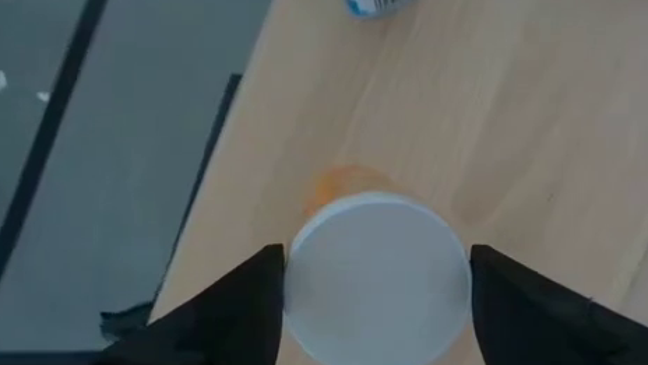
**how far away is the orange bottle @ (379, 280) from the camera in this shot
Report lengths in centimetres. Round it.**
It's roughly 10 centimetres from the lens.

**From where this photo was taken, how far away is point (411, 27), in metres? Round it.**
Roughly 0.21 metres from the viewpoint.

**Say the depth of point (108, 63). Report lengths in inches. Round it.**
Roughly 55 inches.

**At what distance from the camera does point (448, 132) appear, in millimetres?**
About 199 millimetres from the camera.

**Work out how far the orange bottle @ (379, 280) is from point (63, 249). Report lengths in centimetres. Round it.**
I'd say 152 centimetres.

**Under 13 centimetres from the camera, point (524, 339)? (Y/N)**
Y.

